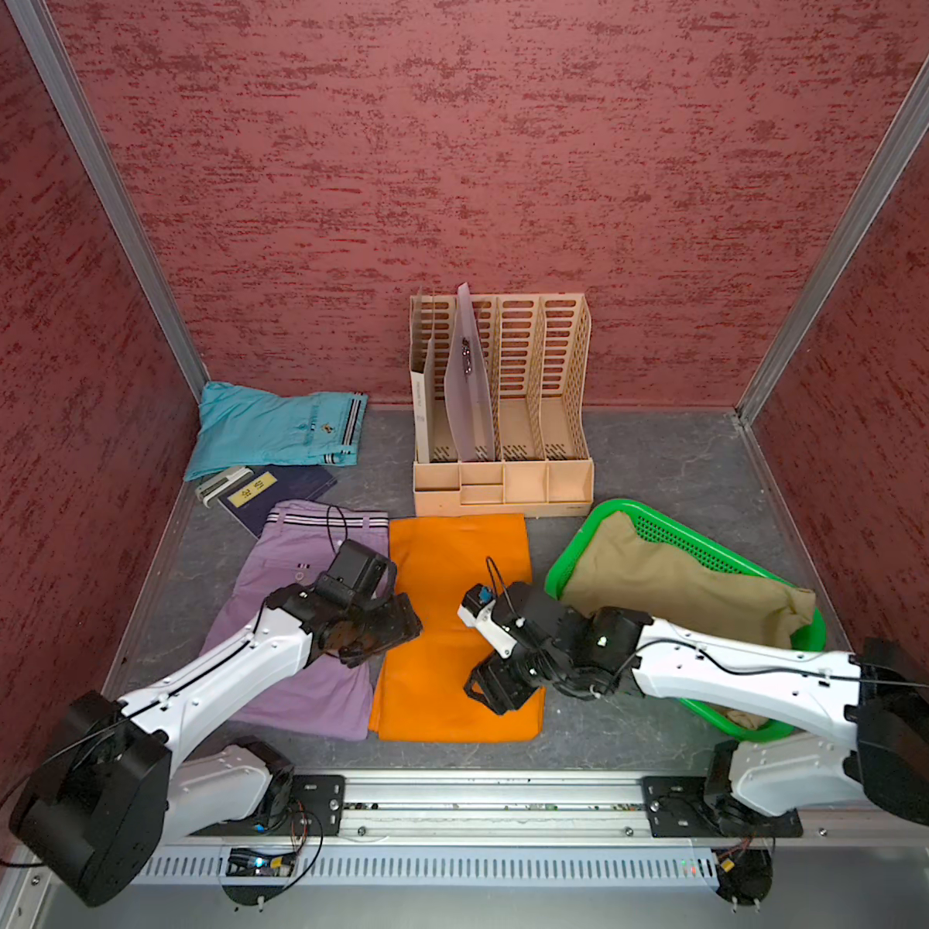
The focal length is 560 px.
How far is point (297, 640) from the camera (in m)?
0.57
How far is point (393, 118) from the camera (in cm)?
81.0
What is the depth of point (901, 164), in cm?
84.0
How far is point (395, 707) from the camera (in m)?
0.82
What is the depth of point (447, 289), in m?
1.04
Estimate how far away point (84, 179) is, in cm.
84.6
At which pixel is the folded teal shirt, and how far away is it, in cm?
(240, 427), 115.5 cm
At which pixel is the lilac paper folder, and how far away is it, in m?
(470, 414), 1.201 m
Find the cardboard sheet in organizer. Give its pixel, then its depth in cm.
(421, 382), 86.4 cm
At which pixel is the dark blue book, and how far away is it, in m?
(251, 505), 1.050 m
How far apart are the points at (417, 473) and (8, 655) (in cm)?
62.1
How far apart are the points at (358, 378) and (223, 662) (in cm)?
78.5
